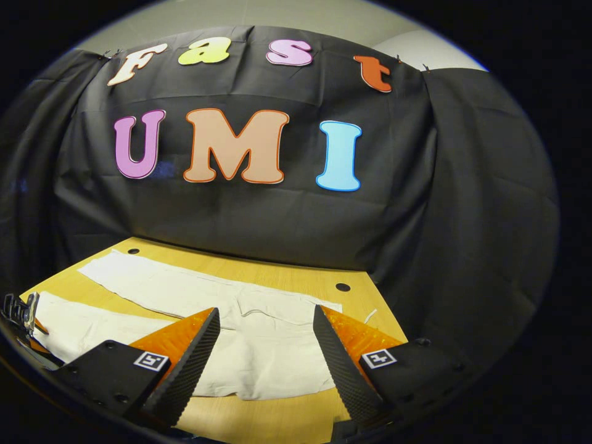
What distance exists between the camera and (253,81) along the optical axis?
1.698 feet

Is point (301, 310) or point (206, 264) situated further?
point (206, 264)

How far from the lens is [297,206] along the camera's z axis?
649 millimetres

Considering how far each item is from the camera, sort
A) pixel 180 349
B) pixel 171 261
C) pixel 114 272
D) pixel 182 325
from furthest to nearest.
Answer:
pixel 171 261
pixel 114 272
pixel 182 325
pixel 180 349

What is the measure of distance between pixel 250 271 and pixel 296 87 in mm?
766

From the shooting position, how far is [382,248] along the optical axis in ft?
2.53

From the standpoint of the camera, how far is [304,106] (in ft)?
1.86

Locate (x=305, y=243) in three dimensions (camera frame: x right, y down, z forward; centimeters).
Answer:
(3.5, 8.6, 70.3)

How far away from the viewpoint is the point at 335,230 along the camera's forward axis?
69.8 cm

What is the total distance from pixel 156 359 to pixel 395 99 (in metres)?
1.06

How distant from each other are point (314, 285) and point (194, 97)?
837mm

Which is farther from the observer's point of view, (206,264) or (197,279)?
(206,264)

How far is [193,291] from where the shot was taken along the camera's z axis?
0.46 m

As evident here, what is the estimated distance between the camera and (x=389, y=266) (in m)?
0.78

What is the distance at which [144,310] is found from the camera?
322 mm

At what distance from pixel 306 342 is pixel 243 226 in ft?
1.50

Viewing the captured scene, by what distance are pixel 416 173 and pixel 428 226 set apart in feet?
0.79

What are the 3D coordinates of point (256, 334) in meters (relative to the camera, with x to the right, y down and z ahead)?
(-0.076, 0.279, 0.360)

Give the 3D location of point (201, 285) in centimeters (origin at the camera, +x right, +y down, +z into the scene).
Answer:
(-26.6, 21.1, 49.4)

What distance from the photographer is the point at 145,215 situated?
57.5 centimetres

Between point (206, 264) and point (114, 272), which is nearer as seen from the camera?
point (114, 272)

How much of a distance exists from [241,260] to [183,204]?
1.044 ft

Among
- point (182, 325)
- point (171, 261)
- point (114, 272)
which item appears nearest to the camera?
point (182, 325)
